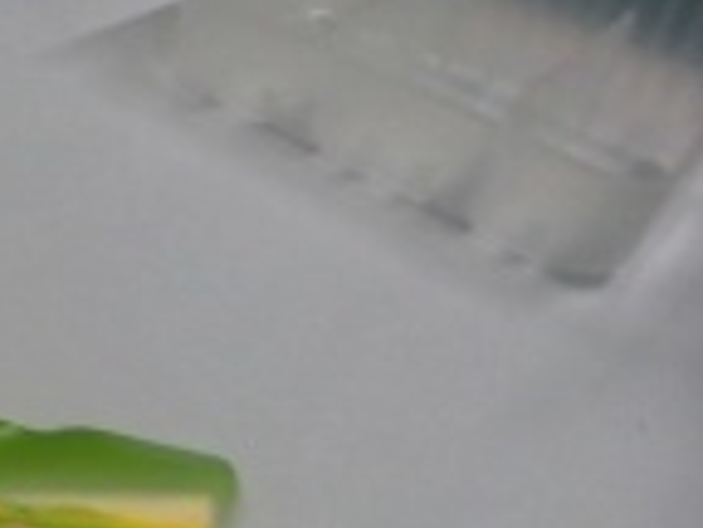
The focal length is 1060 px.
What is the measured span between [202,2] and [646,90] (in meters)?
0.203

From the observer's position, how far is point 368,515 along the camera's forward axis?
11.84 inches

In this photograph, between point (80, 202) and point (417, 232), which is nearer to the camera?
point (80, 202)

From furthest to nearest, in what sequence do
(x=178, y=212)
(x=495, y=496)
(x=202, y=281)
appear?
(x=178, y=212), (x=202, y=281), (x=495, y=496)

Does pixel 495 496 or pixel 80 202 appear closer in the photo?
pixel 495 496

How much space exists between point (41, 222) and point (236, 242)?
0.072m

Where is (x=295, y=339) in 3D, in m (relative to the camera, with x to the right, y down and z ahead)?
(-0.020, 0.025, 0.355)

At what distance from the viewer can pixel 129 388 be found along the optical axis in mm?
318

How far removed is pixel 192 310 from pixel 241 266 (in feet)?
0.104

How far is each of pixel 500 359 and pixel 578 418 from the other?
0.032 m

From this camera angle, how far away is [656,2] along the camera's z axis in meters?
0.483

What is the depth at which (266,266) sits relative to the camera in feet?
1.255

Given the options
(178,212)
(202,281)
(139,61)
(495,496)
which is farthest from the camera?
(139,61)

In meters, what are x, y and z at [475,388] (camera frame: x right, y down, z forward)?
(0.039, 0.041, 0.358)

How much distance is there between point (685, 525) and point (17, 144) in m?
0.274

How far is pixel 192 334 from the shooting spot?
13.54 inches

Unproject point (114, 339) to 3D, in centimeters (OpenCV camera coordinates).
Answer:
(-7.6, 2.4, 33.3)

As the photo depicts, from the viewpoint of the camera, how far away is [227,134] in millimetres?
452

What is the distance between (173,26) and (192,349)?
0.788 ft

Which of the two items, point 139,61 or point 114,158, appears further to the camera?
point 139,61

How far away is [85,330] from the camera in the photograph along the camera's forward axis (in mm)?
333

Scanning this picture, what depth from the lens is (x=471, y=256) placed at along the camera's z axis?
41.9cm

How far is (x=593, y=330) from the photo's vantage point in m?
0.398
